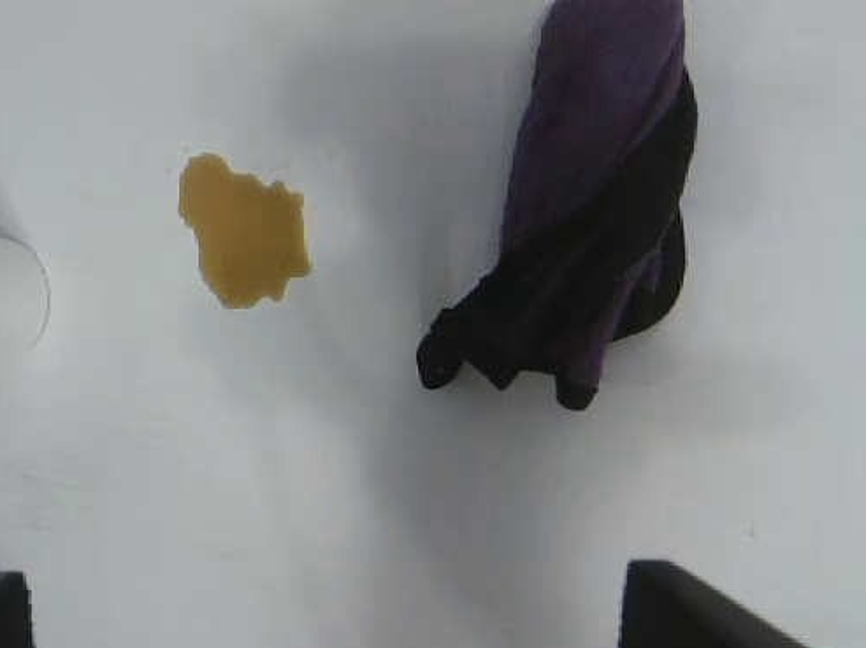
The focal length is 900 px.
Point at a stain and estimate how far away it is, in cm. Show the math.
Position in the image: (246, 223)
Endpoints: (238, 174), (252, 306)
Size in pixels = √((252 − 238)² + (306 − 174)²) = 133 px
True size ≈ 5.3 cm
Depth = focal length × true size / size in pixels = 900 × 5.3 / 133 = 35.9 cm
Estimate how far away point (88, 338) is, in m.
0.417
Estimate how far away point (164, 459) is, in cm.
39.5
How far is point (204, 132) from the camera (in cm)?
36.8
